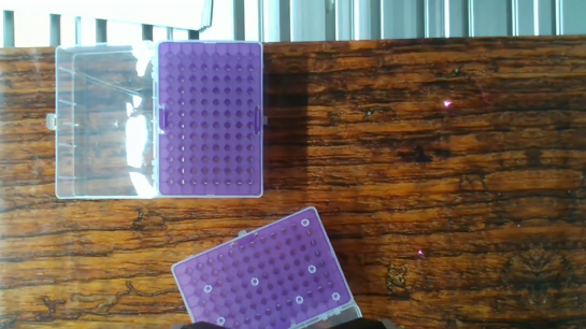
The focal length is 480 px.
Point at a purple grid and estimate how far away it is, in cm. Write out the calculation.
Location: (280, 258)
Edges: (190, 314), (333, 253)
Apparent size = √((333 - 190)² + (314 - 253)²) = 155 px
True size ≈ 12.1 cm
Depth = focal length · true size / apparent size = 480 · 12.1 / 155 = 37.5 cm
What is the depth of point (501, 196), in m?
0.43
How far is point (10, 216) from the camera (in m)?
0.42
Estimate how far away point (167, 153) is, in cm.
38.0
